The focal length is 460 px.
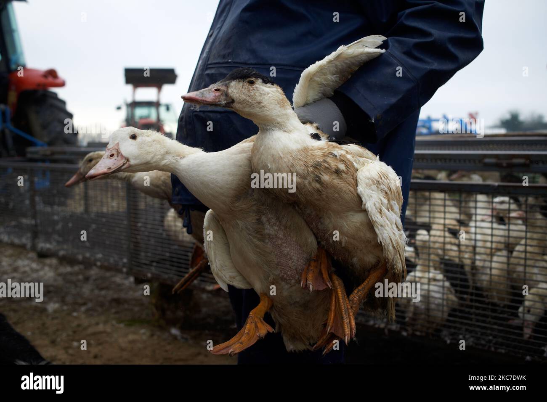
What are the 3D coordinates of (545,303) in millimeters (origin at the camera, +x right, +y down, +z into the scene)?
(1855, 701, 3131)

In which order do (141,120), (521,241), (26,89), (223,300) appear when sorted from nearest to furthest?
(521,241), (223,300), (26,89), (141,120)

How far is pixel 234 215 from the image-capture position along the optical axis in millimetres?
1481

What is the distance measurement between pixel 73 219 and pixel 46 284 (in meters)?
1.20

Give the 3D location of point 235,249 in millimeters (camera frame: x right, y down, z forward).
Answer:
(-130, 168, 1591)

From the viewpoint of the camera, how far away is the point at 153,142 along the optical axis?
1.48m

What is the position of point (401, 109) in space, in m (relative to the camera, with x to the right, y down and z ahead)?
(0.39, -0.28, 1.38)

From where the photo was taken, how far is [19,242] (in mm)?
5754

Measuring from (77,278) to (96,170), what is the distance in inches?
205

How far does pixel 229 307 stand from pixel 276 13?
162 inches

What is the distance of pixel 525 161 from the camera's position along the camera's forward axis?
9.95 feet

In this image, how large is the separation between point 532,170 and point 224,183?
245cm

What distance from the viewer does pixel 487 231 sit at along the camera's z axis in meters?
4.07

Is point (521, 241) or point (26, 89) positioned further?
point (26, 89)

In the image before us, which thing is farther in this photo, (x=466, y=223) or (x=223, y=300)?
(x=223, y=300)

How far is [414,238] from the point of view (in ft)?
12.2

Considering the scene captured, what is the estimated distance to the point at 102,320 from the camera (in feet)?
15.4

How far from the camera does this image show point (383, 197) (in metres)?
1.31

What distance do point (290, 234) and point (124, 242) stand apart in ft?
12.0

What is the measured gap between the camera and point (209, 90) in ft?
4.11

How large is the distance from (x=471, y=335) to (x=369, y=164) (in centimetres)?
244
